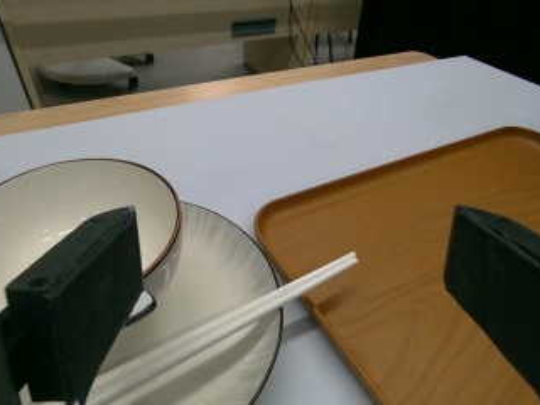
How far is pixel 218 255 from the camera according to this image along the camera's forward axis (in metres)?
0.25

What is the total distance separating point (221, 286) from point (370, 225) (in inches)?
5.35

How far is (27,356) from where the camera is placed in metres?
0.06

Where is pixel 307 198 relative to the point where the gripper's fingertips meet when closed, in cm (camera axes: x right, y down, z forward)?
(2.7, -1.1, 20.3)

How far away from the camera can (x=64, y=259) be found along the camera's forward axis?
0.07 m

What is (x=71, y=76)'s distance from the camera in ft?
5.07

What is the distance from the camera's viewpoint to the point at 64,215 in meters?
0.22

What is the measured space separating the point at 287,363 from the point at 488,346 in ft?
0.41

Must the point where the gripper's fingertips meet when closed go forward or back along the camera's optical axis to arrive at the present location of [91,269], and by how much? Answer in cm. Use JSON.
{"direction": "back", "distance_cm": 4.4}

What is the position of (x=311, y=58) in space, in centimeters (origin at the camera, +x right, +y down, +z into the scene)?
(17.8, -62.5, 159.3)

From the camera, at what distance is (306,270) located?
0.26 m

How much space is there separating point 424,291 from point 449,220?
0.09 metres

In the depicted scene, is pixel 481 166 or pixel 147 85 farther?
pixel 147 85

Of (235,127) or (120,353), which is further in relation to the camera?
(235,127)

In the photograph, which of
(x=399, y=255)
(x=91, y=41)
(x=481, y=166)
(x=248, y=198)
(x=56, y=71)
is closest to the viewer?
(x=399, y=255)

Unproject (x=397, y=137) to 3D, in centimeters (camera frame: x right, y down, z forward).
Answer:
(14.5, -7.4, 42.5)

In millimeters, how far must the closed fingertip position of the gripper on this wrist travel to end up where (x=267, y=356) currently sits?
100

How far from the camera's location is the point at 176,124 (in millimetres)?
409

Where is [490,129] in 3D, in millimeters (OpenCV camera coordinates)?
(272, -91, 461)

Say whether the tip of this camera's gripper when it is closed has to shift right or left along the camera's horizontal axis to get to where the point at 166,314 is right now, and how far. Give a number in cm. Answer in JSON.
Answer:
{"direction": "left", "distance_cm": 6.8}

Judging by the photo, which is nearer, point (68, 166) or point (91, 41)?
point (68, 166)

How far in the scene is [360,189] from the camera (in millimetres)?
340

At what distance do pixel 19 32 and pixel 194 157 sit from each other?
3.587ft

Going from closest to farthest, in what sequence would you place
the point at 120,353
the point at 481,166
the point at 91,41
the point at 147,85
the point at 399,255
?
the point at 120,353, the point at 399,255, the point at 481,166, the point at 91,41, the point at 147,85

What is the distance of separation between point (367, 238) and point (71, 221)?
8.30 inches

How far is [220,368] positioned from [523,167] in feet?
1.23

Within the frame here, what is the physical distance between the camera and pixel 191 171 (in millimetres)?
343
